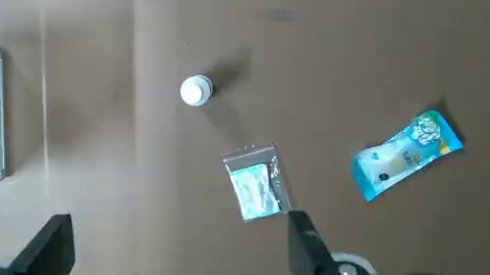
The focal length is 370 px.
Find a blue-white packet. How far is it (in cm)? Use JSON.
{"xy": [380, 166], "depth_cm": 60.4}
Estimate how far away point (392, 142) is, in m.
0.601
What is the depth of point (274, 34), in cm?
61.6
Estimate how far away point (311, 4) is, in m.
0.606
